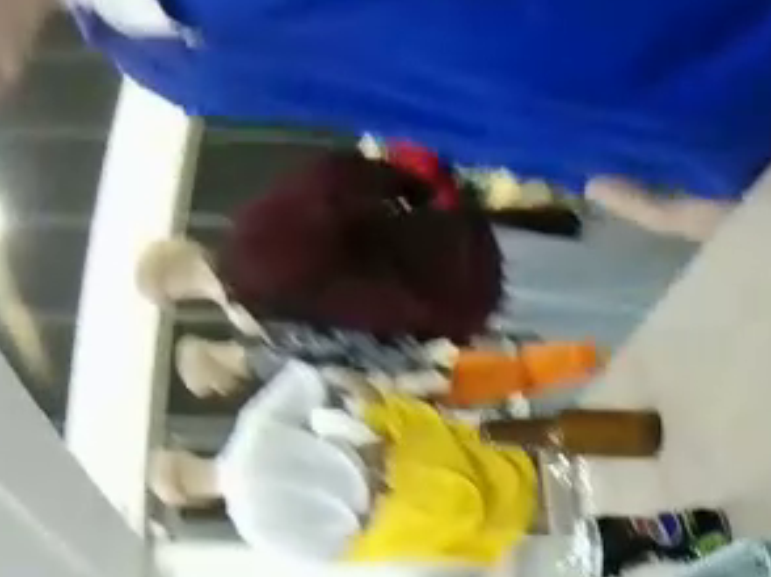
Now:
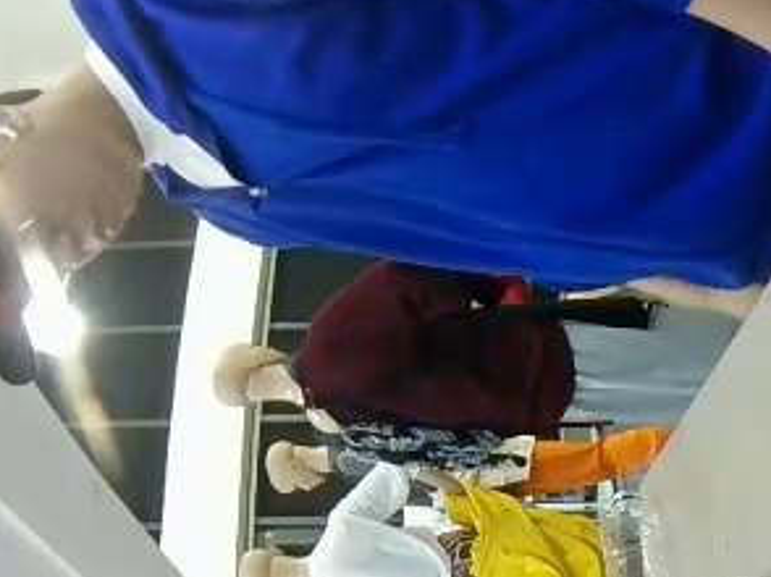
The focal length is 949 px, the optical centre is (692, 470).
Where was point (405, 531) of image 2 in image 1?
[322, 438]
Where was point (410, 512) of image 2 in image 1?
[325, 418]
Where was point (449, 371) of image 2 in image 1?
[379, 276]
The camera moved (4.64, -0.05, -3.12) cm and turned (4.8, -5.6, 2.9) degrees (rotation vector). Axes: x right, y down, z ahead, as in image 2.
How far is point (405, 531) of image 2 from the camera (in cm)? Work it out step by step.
Same point in image 1: (322, 438)
Lens distortion: too large to triangulate
Depth ≈ 261.5 cm
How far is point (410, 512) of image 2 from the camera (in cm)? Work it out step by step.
Same point in image 1: (325, 418)
Lens distortion: too large to triangulate
Depth ≈ 272.3 cm
